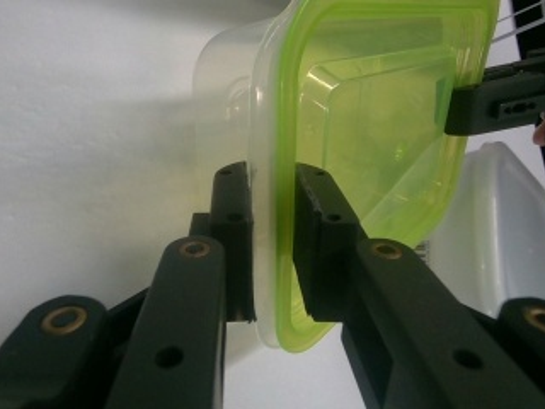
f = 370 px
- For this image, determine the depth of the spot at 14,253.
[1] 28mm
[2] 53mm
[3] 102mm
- 3
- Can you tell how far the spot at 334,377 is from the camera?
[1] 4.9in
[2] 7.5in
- 2
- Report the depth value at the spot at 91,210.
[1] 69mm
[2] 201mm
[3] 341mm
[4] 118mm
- 4
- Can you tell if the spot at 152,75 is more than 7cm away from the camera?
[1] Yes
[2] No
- 1
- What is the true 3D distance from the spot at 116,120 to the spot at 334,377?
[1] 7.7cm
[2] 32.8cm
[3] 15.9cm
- 3
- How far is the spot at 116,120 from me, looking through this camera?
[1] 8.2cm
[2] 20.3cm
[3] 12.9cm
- 3
